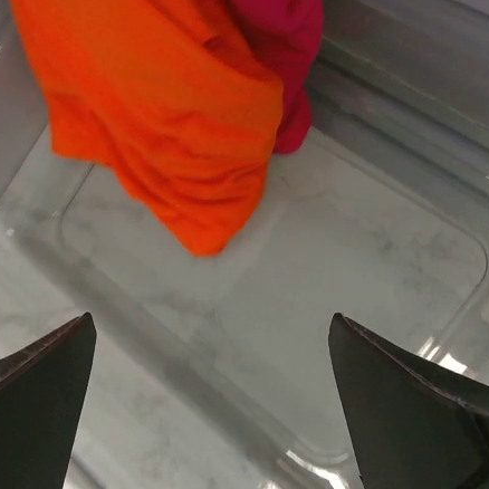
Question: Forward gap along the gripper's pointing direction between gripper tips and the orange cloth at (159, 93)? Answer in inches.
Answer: 5.8 in

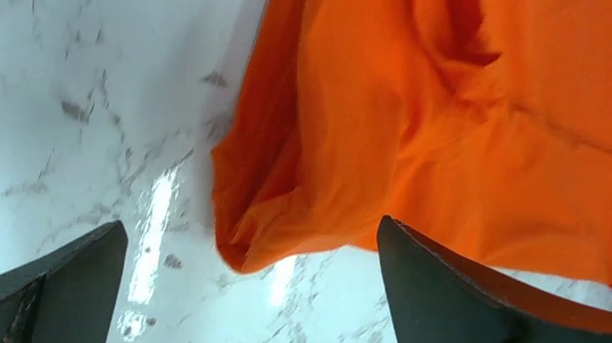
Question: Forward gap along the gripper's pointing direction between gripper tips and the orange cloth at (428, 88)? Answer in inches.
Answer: 4.3 in

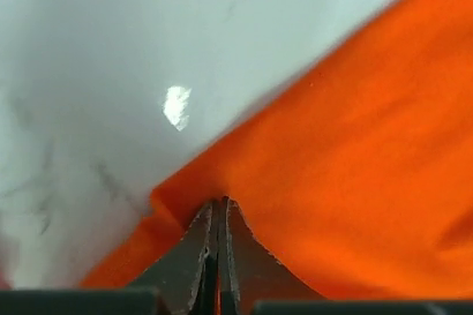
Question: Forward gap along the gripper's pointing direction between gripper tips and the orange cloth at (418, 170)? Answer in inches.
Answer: 0.9 in

